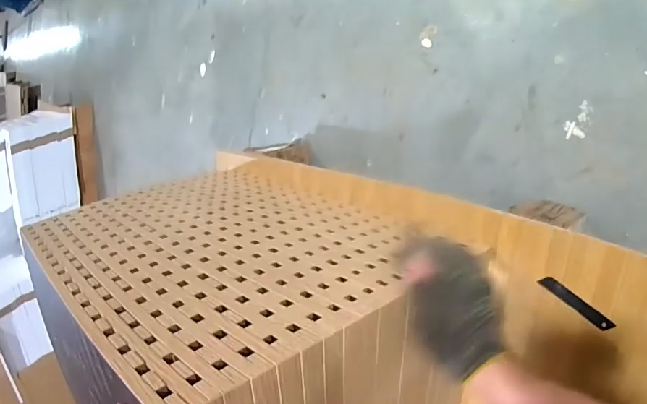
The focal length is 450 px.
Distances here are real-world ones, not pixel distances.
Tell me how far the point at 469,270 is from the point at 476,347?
0.070 meters

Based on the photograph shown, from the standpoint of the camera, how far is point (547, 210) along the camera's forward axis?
1.663 ft

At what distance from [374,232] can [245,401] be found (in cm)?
29.7

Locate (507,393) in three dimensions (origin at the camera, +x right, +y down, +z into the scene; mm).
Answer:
(146, 153, 312)

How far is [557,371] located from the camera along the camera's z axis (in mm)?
447

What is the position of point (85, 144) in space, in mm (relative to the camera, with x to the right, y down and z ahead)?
(-1100, -311, 1822)

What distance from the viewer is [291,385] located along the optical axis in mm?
285

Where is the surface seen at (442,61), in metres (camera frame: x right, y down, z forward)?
(0.171, -0.222, 0.643)

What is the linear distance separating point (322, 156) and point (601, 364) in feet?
1.998

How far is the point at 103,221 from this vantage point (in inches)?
21.97

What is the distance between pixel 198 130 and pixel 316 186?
0.604 m

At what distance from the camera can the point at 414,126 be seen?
70.6 centimetres

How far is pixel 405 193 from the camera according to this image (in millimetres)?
557

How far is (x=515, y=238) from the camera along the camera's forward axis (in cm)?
46.9

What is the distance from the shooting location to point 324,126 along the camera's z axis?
0.843 m

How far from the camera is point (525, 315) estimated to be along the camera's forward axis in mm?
473
